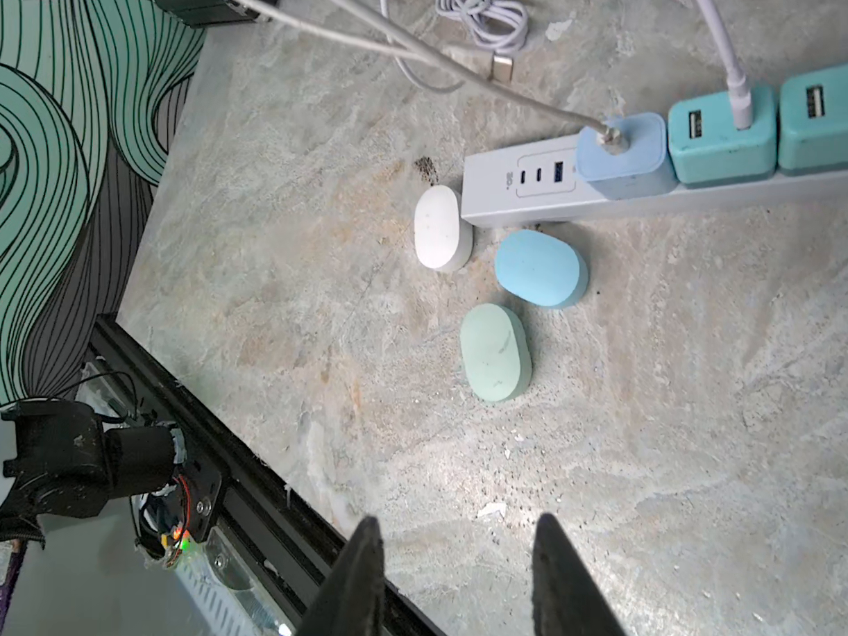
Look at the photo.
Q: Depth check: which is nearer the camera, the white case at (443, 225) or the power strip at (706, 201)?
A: I'd say the power strip.
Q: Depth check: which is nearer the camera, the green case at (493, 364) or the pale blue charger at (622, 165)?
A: I'd say the pale blue charger.
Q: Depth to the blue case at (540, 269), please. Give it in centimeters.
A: That's 28.8 centimeters.
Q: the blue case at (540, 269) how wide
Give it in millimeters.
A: 40 millimeters or so.
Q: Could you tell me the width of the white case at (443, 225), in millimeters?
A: About 45 millimeters across.
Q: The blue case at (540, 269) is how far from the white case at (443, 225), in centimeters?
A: About 8.2 centimeters.
